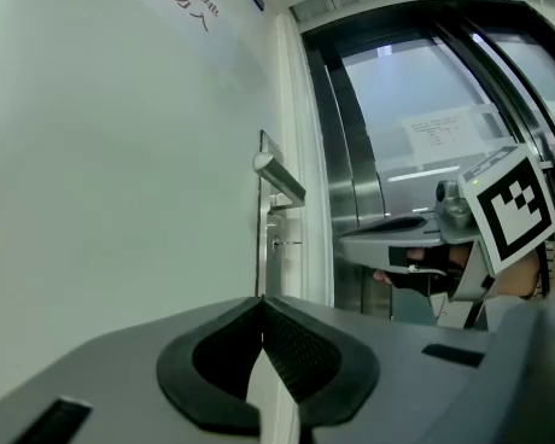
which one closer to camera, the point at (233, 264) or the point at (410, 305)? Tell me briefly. Going with the point at (233, 264).
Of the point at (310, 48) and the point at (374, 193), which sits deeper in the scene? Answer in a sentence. The point at (310, 48) is the more distant one.
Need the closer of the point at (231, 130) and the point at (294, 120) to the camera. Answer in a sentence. The nearer one is the point at (231, 130).
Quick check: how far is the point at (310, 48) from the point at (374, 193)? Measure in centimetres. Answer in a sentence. My estimate is 96.0cm.
